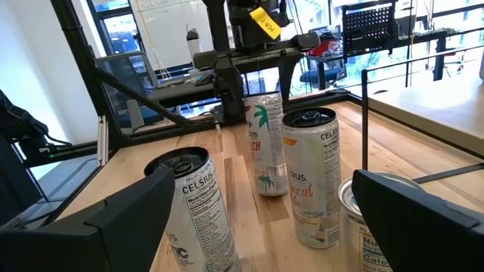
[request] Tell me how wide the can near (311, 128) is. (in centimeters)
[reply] 5 cm
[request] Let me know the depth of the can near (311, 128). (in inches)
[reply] 9 in
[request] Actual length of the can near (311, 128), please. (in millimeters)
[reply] 161 mm
